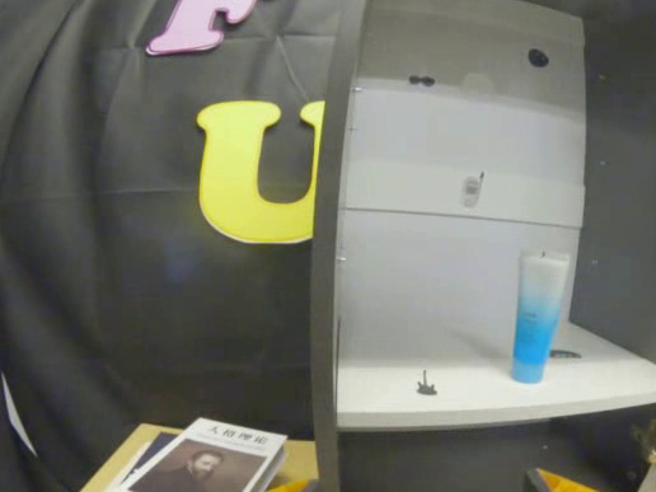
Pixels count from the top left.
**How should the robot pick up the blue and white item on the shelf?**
Grip it gently around the middle and keep it upright, so it doesn't get squashed or tip over.

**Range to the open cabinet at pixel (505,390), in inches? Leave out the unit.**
11.6

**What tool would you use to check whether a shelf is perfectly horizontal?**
A spirit level

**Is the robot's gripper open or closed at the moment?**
The gripper looks open, with its orange tips spread wide apart at the bottom edge.

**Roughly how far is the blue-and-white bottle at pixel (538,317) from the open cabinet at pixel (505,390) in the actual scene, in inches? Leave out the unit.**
3.1

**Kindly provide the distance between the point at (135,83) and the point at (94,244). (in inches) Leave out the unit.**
15.6

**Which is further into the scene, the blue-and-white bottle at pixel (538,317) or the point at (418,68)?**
point at (418,68)

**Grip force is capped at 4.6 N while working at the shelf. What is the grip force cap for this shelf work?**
4.6 N

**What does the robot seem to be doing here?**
Possibly picking from or placing onto a shelf

